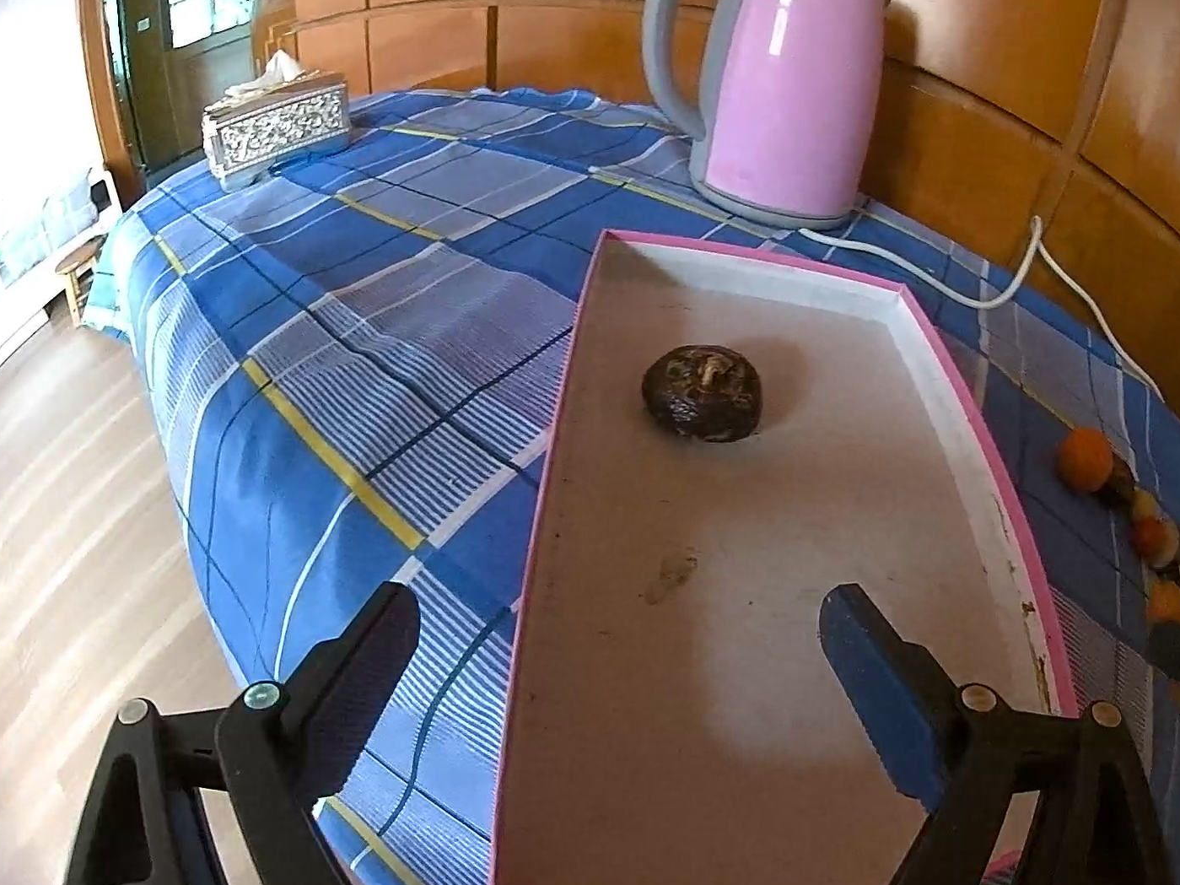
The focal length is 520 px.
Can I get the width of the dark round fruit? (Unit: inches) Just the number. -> 1.9
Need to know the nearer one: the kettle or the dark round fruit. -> dark round fruit
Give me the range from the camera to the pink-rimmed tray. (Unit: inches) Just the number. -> 6.6
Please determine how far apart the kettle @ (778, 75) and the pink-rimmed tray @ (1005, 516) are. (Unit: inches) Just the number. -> 12.1
